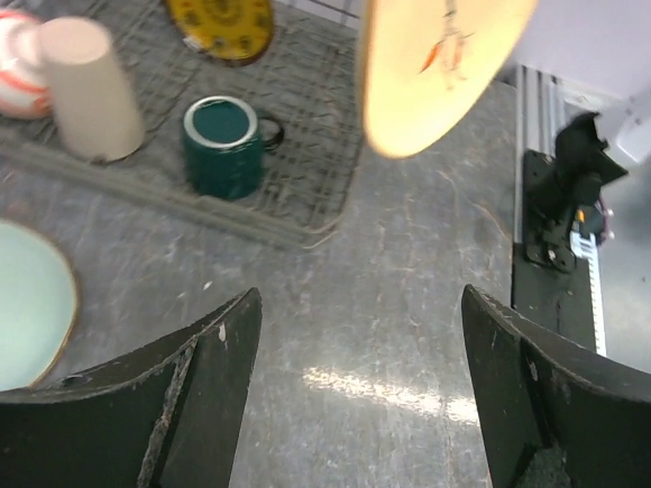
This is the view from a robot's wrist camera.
**Question:** If you counted objects on each side of the photo's vertical midline, which side's count, right or left, would leave out the tan plate located at (428, 60)?
A: right
B: left
**Answer:** B

**Question:** Is the tan plate located at (428, 60) closer to the image's right edge than to its left edge?
A: yes
B: no
**Answer:** A

